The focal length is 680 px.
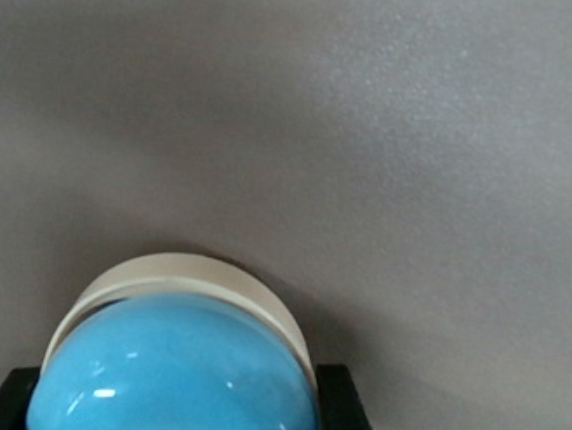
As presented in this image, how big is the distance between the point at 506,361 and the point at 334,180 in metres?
0.059

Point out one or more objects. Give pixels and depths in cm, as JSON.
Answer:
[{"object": "blue bell", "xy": [174, 425], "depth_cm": 11.7}]

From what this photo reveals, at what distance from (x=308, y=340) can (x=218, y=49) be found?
0.228 ft

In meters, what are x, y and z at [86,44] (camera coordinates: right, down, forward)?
(-0.043, -0.037, 0.140)

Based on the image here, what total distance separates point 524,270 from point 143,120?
92mm

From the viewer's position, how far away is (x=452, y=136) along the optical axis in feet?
0.494

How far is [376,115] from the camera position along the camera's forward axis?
14.8cm

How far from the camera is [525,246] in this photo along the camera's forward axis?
0.158 m

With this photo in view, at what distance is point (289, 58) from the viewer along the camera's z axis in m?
0.144

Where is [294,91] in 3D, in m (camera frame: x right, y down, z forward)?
(0.002, -0.027, 0.146)

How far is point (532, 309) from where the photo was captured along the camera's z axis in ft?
0.529

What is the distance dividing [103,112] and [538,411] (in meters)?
0.122

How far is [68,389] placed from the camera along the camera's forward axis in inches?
4.77

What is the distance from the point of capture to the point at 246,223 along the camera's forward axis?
15.2 centimetres

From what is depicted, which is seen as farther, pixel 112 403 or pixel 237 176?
pixel 237 176

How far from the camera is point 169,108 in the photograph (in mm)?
145
